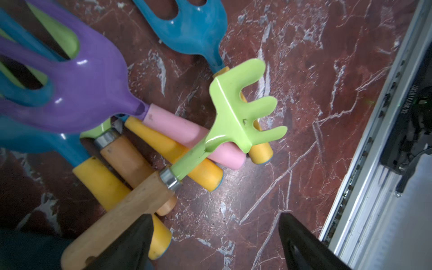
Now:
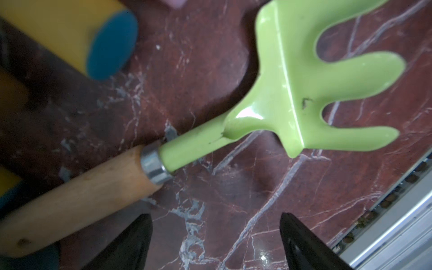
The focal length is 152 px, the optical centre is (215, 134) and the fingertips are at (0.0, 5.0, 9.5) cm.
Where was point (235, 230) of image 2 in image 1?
[250, 260]
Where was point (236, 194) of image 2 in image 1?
[250, 235]
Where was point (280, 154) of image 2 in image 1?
[269, 210]
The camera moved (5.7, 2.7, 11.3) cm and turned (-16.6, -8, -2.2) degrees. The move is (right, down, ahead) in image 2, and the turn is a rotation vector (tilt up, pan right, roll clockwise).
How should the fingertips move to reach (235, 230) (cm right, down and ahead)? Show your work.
Same point in image 1: (250, 260)
Lens distortion: small
Without the rotation = (250, 260) rotated by (16.6, 8, 2.2) degrees = (262, 203)
Parallax in x = 262 - 235 = 27 px
Pixels from centre = 262 - 215 = 47 px
Depth = (focal length * move right - pixels from centre * move ahead) / parallax = (152 * 5.7 - 47 * 11.3) / 27 = (866.4 - 531.1) / 27 = 335.3 / 27 = 12.4 cm
Right of the camera ~ 1.6 cm
Down from the camera ~ 7.3 cm
Offset = (right, down, depth) - fingertips = (1.6, 7.3, 12.4) - (0.0, 5.0, 9.5) = (1.6, 2.3, 2.9) cm
Would closing now pinch that exact spot? no
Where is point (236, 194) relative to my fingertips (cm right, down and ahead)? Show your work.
Same point in image 1: (250, 235)
Lens distortion: small
Without the rotation = (250, 235) rotated by (16.6, 8, 2.2) degrees = (264, 184)
Parallax in x = 264 - 236 = 28 px
Pixels from centre = 264 - 215 = 49 px
Depth = (focal length * move right - pixels from centre * move ahead) / parallax = (152 * 5.7 - 49 * 11.3) / 28 = (866.4 - 553.7) / 28 = 312.7 / 28 = 11.2 cm
Right of the camera ~ 1.5 cm
Down from the camera ~ 4.1 cm
Offset = (right, down, depth) - fingertips = (1.5, 4.1, 11.2) - (0.0, 5.0, 9.5) = (1.5, -0.9, 1.7) cm
Would closing now pinch that exact spot? no
